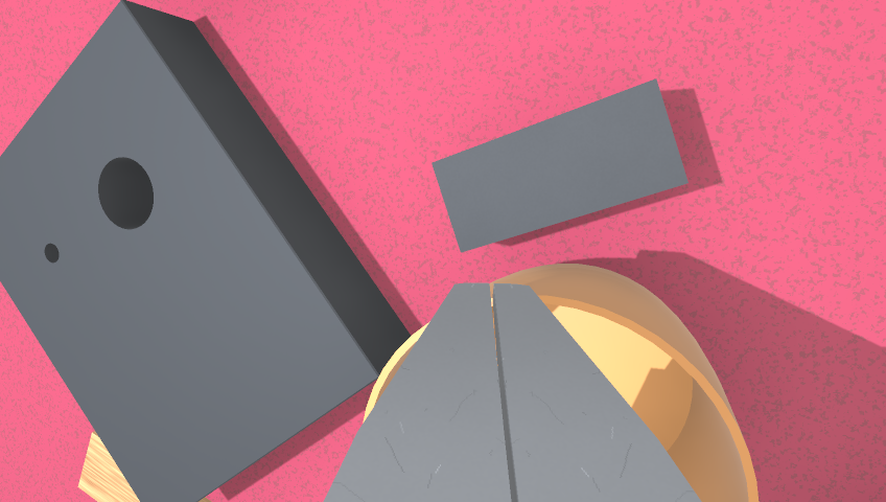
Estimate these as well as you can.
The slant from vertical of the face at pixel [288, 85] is 90 degrees.
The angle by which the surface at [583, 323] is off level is 0 degrees.
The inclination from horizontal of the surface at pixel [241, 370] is 0 degrees.
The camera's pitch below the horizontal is 69 degrees.
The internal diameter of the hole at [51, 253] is 0.8 cm.
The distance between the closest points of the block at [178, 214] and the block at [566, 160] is 4.7 cm.
